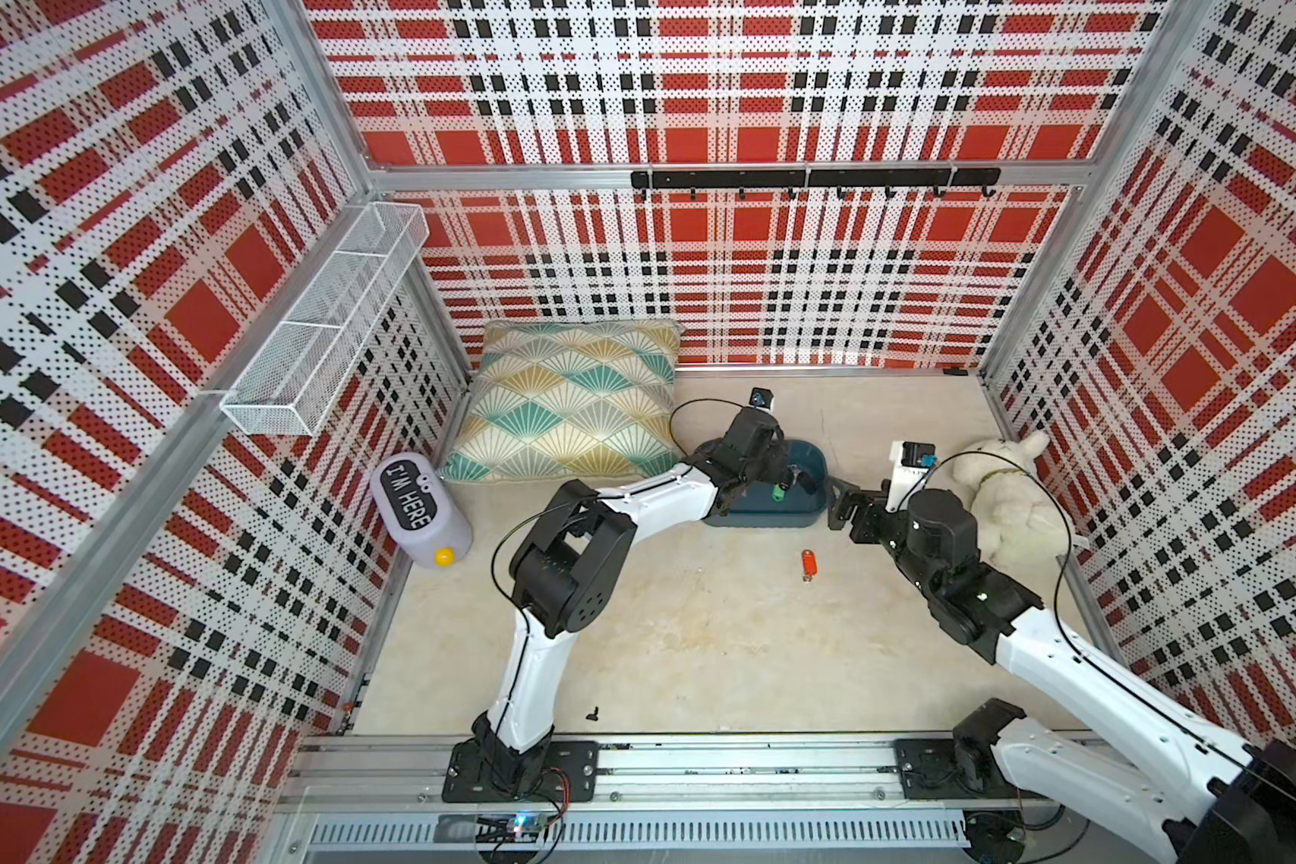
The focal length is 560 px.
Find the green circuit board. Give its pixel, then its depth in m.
(515, 826), 0.703 m
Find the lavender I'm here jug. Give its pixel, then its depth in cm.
(427, 524), 87.6 cm
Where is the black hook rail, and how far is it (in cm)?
(938, 178), 90.1 cm
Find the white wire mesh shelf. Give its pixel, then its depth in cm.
(289, 379), 70.3 cm
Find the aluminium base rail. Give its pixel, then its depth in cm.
(824, 796), 74.0 cm
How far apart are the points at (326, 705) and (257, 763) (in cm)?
12.7
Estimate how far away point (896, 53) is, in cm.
79.9
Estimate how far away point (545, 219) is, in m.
1.001
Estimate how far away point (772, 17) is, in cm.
76.3
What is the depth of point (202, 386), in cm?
62.8
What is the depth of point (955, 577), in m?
0.601
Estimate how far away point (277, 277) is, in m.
0.749
